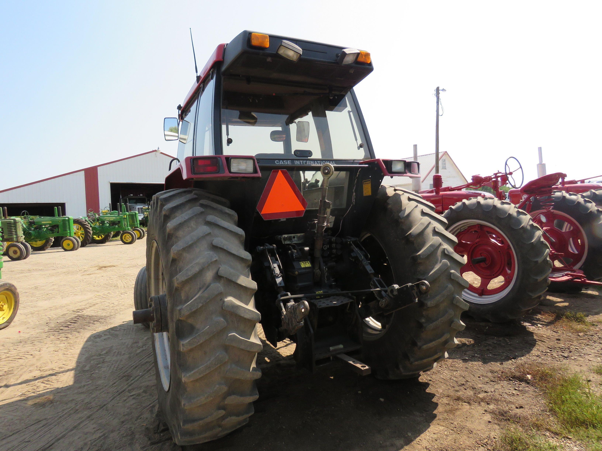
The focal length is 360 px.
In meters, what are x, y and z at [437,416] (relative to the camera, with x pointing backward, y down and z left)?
(-2.25, 1.19, -0.85)

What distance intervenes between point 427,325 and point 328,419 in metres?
0.85

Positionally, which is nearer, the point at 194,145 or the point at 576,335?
the point at 194,145

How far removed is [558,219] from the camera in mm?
5293

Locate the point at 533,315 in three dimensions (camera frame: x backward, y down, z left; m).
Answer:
(-4.04, 1.00, -2.59)

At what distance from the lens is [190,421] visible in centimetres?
168

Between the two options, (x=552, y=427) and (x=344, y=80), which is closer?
(x=552, y=427)

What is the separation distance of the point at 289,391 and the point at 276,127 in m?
1.92

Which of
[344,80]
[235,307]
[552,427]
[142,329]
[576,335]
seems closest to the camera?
[235,307]

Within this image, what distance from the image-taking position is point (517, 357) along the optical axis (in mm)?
3039

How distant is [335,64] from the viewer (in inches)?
97.6

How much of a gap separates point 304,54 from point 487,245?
3053mm

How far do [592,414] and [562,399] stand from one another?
20cm

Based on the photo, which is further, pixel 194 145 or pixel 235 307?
pixel 194 145

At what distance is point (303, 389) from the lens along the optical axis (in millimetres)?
2627

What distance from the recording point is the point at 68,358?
137 inches

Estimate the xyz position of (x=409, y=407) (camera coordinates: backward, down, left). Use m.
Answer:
(-2.35, 1.19, -0.71)

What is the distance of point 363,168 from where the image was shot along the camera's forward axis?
264 cm

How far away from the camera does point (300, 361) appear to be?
2.19m

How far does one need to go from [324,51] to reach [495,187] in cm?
618

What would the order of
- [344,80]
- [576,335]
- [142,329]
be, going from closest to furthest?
[344,80] < [576,335] < [142,329]

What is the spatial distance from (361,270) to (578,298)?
3.76 metres

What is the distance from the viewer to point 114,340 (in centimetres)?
390
